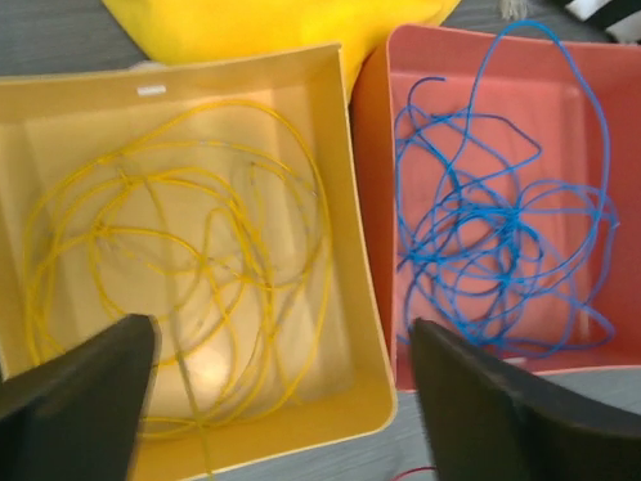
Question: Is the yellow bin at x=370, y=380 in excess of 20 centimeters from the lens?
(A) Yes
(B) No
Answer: (A) Yes

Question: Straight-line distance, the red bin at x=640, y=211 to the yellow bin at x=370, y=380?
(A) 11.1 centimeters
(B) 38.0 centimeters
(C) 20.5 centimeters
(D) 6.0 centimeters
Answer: (C) 20.5 centimeters

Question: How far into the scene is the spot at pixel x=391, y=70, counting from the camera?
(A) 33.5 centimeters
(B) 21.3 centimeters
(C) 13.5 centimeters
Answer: (A) 33.5 centimeters

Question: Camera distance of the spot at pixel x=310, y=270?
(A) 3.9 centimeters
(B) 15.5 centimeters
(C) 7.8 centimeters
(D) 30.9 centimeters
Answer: (D) 30.9 centimeters

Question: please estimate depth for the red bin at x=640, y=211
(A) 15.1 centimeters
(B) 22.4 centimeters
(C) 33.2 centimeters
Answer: (C) 33.2 centimeters

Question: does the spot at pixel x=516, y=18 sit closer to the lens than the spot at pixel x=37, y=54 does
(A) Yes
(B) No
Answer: (B) No

